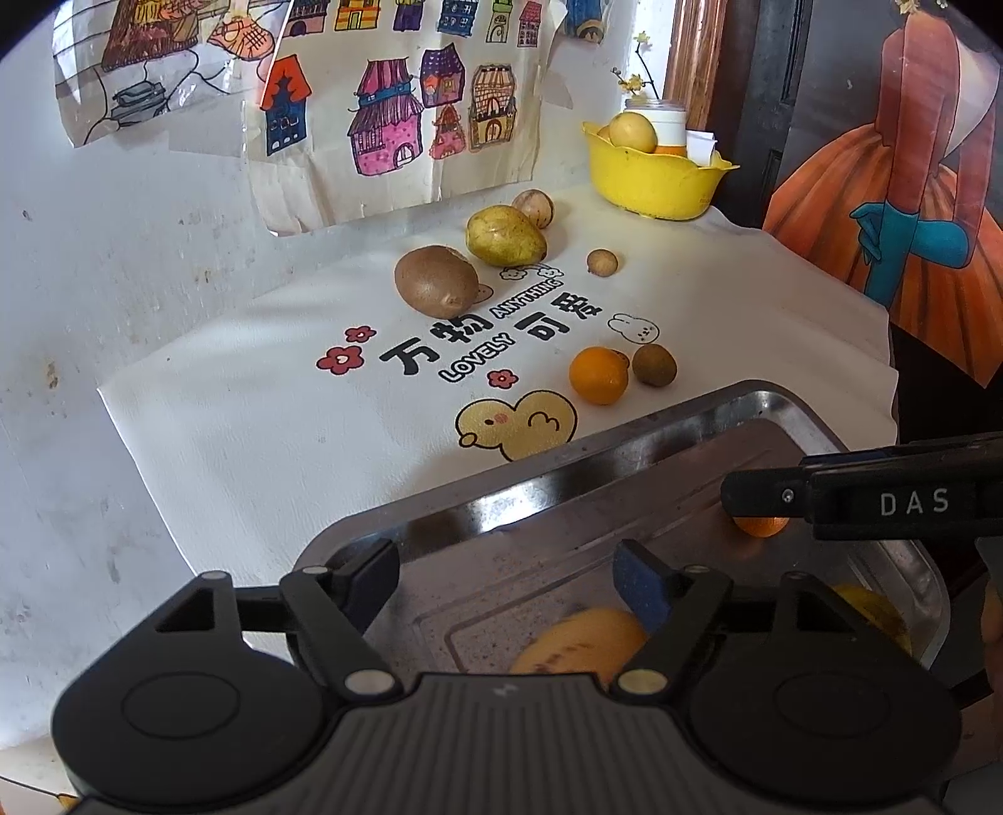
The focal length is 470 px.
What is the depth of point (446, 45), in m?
0.318
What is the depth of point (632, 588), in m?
0.123
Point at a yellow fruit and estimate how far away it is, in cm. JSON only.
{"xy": [632, 131], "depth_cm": 43.9}
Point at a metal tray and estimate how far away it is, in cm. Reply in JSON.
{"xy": [503, 550], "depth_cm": 19.1}
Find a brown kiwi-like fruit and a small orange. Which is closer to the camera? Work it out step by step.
Brown kiwi-like fruit: pixel (433, 278), depth ≈ 30.0 cm
Small orange: pixel (597, 375), depth ≈ 26.2 cm
Comparison: 26.2 < 30.0
Closer to the camera: small orange
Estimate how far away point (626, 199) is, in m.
0.527
